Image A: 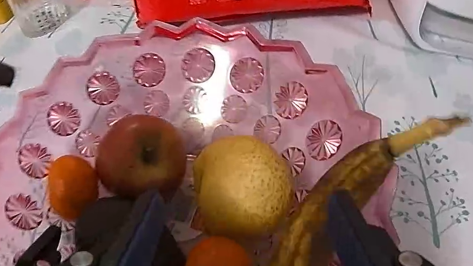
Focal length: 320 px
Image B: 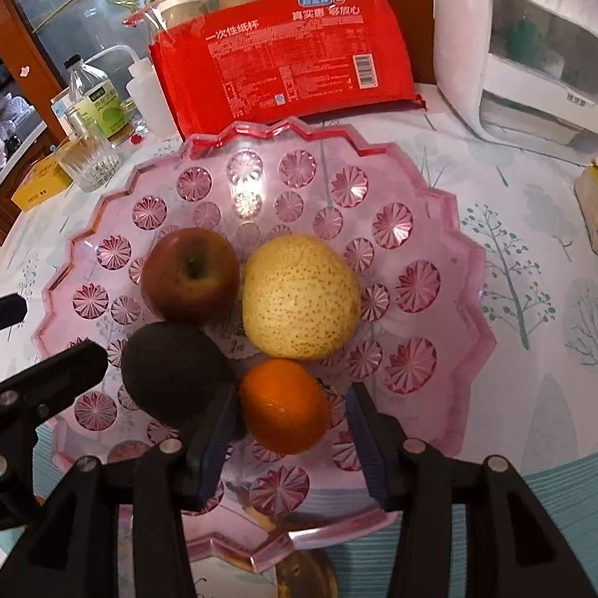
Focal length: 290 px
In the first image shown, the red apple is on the left.
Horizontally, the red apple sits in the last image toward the left.
